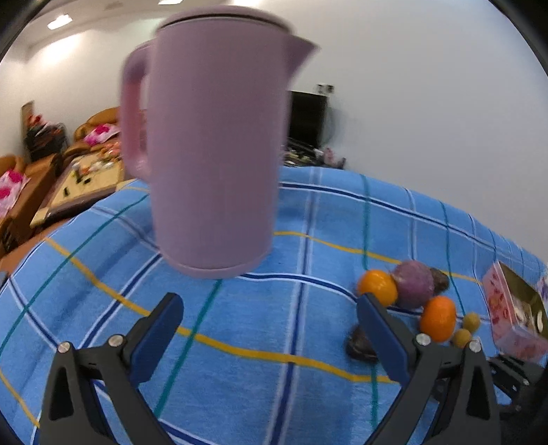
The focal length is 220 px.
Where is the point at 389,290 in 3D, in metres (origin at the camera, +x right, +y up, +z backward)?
(0.106, -0.060, -0.168)

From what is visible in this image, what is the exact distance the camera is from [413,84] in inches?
37.37

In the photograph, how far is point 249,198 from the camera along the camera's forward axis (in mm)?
172

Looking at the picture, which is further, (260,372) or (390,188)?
(390,188)

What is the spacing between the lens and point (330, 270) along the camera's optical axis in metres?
0.206

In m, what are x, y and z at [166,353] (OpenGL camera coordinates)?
(-0.078, -0.094, -0.119)

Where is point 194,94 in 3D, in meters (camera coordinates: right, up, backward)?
(-0.050, 0.084, -0.114)

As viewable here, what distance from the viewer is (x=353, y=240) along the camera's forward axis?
25.7cm

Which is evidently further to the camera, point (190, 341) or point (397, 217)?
point (397, 217)

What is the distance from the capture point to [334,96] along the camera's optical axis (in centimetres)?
146.5

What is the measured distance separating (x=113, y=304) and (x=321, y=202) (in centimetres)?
26.7

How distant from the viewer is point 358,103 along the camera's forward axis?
132.6 centimetres

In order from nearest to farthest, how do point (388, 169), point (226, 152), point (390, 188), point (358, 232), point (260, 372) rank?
point (260, 372) < point (226, 152) < point (358, 232) < point (390, 188) < point (388, 169)

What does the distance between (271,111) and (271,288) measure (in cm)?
14.4

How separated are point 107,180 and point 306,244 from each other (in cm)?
136.9

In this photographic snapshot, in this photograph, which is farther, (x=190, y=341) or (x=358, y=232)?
(x=358, y=232)

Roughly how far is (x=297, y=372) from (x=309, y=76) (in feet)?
6.707

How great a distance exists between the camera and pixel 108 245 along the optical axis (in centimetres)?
17.4

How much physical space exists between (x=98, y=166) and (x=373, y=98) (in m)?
2.091

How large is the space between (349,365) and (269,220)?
149 mm

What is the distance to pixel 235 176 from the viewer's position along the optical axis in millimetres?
155

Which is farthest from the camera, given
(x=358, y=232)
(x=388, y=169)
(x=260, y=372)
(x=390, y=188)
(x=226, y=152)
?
(x=388, y=169)

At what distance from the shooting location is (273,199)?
0.656 feet
